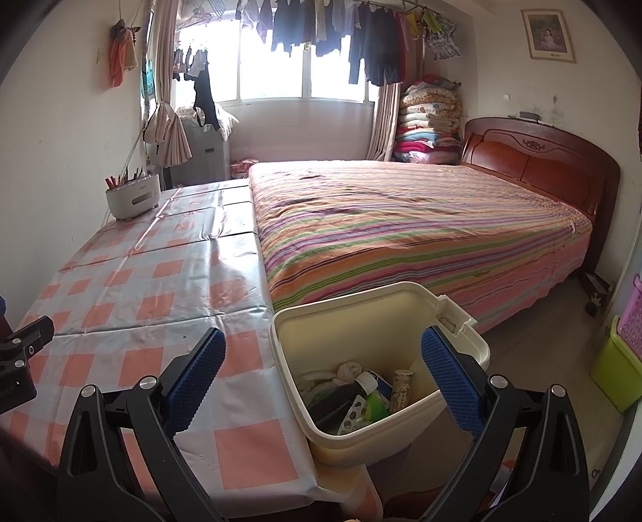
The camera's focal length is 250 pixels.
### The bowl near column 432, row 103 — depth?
I can't spot any bowl.

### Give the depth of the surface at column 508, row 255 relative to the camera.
0.57 m

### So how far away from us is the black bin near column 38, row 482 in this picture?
No black bin in view, so I can't say.

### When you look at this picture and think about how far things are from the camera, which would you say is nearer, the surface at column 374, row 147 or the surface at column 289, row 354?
the surface at column 289, row 354

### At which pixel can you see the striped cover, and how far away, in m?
column 421, row 229, 0.51 m

